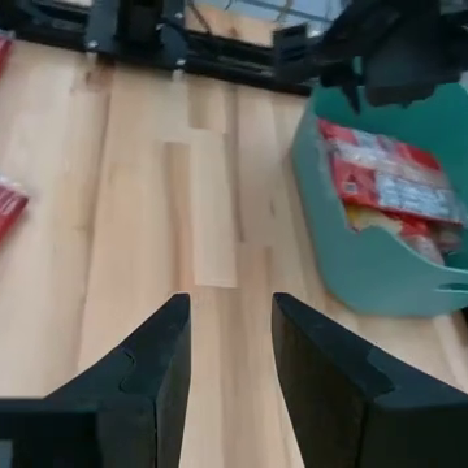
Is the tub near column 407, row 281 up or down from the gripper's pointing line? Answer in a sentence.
In the tool frame, the vertical direction toward the tub near column 407, row 281 is down.
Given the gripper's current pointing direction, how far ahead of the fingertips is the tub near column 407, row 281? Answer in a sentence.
The tub near column 407, row 281 lies ahead of the gripper tips, along the gripper axis, by 0.205 m.
